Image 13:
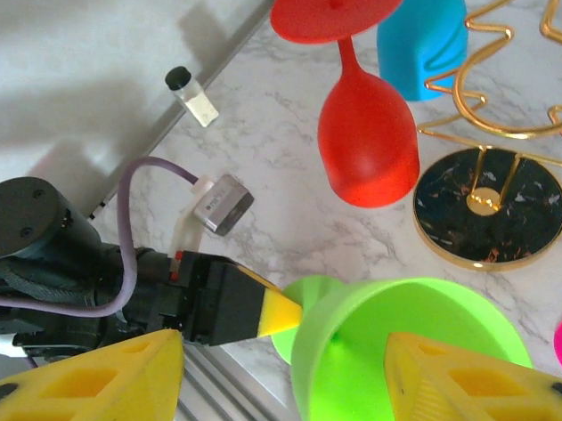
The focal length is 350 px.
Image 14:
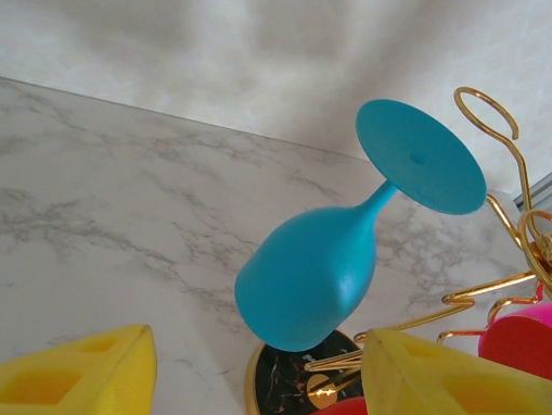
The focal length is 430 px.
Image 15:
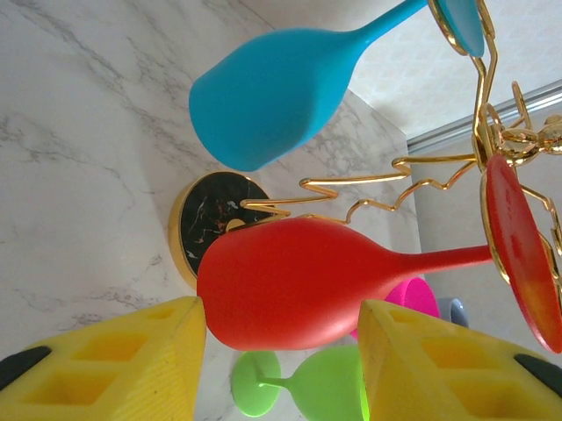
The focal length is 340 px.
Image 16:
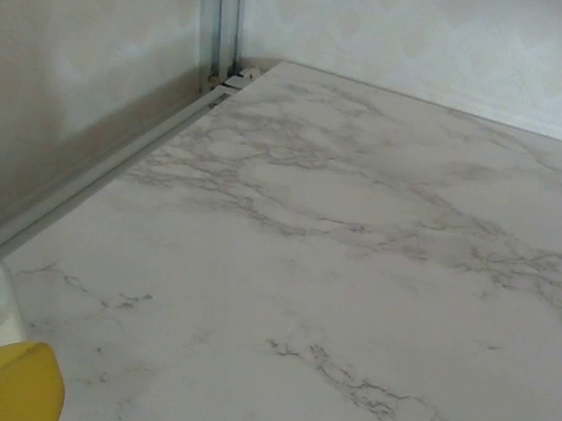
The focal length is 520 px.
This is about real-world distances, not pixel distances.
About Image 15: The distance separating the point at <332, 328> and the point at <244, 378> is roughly 10 in.
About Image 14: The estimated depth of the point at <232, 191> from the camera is 22 in.
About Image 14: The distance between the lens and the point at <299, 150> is 27 in.
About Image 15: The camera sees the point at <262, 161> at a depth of 10 in.
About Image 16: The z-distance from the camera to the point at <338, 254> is 12 in.
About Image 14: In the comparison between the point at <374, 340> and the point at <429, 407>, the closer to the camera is the point at <429, 407>.
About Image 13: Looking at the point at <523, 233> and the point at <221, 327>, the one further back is the point at <523, 233>.
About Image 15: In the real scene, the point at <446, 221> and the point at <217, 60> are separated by 26 in, point to point.
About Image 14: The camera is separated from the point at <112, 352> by 3 in.
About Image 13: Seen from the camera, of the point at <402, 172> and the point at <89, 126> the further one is the point at <89, 126>.
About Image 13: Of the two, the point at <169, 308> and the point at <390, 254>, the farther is the point at <390, 254>.
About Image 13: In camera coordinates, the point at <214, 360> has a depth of 18 in.
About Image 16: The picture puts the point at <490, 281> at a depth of 11 in.
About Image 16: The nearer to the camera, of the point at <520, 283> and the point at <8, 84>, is the point at <520, 283>.
